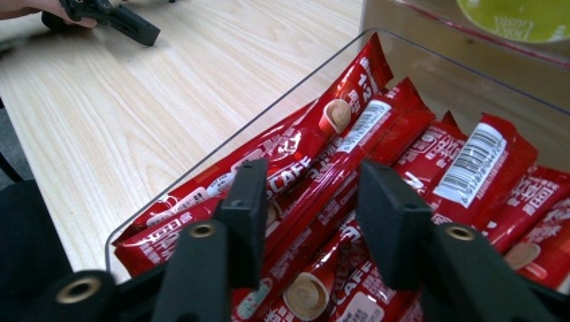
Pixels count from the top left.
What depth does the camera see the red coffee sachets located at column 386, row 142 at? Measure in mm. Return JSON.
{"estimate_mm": 114}
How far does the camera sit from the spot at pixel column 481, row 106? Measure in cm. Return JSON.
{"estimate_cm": 13}
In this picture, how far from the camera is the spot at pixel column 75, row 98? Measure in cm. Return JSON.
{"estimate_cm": 26}
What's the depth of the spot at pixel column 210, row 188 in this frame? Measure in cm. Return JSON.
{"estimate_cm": 12}
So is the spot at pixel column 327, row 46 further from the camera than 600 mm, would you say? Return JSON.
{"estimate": false}
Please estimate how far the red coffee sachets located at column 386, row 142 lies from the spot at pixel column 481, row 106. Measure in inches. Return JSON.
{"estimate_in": 2}
